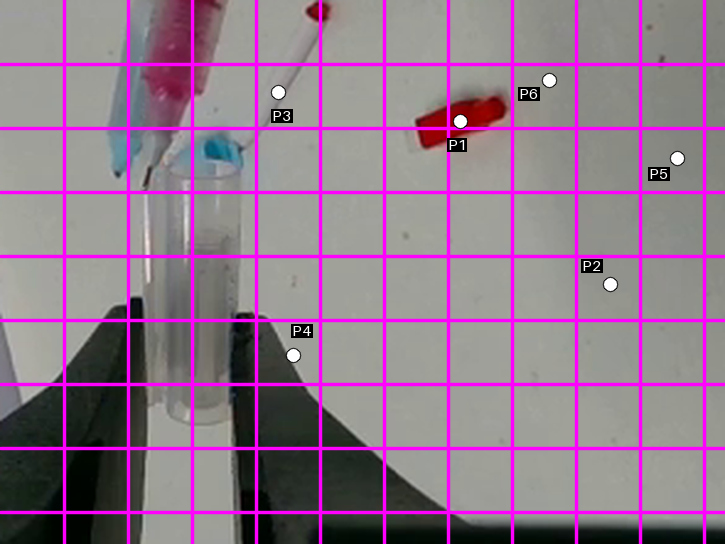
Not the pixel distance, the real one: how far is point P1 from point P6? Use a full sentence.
The straight-line distance between point P1 and point P6 is 35 mm.
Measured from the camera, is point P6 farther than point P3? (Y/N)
N.
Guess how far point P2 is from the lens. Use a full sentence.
Point P2 is at a depth of 335 mm.
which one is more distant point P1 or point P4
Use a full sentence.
Ranking point P1 and point P4 by depth, the farther comes out as point P4.
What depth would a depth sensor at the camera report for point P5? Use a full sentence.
The camera sees point P5 at a depth of 311 mm.
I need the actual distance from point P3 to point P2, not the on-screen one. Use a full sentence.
Going straight from point P3 to point P2 covers 176 mm.
